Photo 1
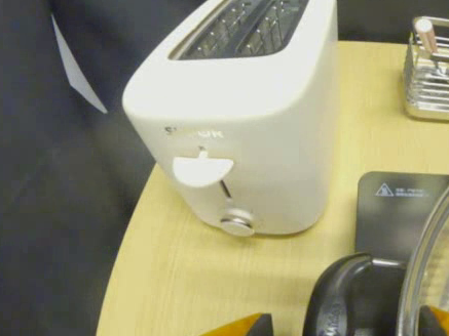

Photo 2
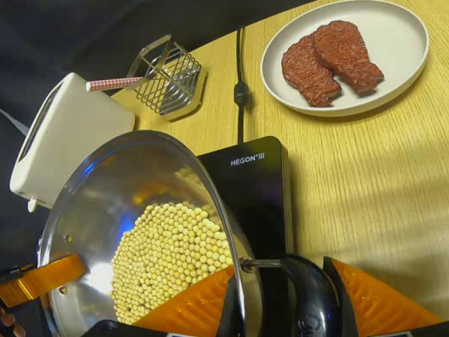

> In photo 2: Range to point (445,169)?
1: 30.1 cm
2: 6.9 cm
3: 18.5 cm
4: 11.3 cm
3
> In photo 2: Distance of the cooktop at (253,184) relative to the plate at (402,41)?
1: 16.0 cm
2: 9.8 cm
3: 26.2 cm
3
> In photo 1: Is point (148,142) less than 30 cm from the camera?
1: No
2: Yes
2
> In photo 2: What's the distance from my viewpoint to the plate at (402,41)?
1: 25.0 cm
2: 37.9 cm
1
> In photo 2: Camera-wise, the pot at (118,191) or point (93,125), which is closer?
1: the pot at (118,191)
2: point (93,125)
1
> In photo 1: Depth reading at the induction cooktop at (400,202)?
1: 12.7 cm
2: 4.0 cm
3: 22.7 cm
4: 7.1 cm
3
